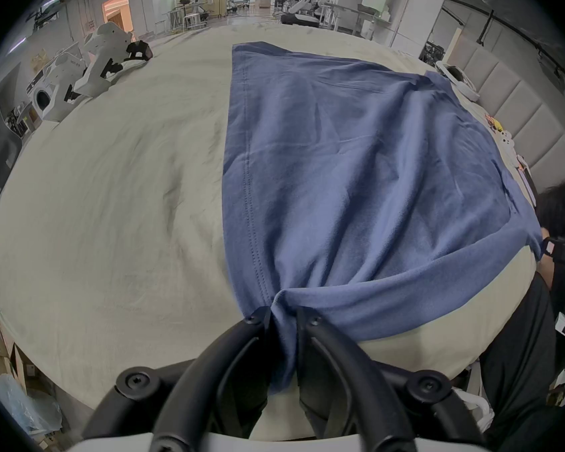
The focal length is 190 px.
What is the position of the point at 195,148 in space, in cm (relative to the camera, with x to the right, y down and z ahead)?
(-7.8, -7.0, 15.0)

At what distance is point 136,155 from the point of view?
14.4 centimetres

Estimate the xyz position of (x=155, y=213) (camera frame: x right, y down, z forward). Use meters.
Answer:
(-0.100, -0.010, 0.128)

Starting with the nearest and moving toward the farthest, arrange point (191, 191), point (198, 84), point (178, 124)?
1. point (191, 191)
2. point (178, 124)
3. point (198, 84)

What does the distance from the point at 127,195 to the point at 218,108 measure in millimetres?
129

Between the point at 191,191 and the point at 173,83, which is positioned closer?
the point at 191,191

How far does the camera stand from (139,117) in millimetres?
171

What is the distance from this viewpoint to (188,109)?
17.5 centimetres

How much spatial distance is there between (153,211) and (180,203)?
0.024 metres

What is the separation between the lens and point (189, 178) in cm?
14.2

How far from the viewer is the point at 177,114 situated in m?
0.172

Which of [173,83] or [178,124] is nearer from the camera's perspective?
[178,124]

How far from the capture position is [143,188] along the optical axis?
0.132 metres

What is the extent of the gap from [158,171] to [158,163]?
0.010 meters

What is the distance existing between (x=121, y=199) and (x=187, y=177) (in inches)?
2.68

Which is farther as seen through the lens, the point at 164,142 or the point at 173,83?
the point at 173,83

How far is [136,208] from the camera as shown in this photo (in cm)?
12.8

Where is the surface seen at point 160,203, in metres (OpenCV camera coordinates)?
(-0.096, -0.018, 0.131)

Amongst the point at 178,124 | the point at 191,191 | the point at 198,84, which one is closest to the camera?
the point at 191,191

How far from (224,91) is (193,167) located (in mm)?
127

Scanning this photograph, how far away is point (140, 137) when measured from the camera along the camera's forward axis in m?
0.155

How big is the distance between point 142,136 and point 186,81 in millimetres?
133

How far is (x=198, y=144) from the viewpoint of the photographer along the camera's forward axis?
6.00 inches
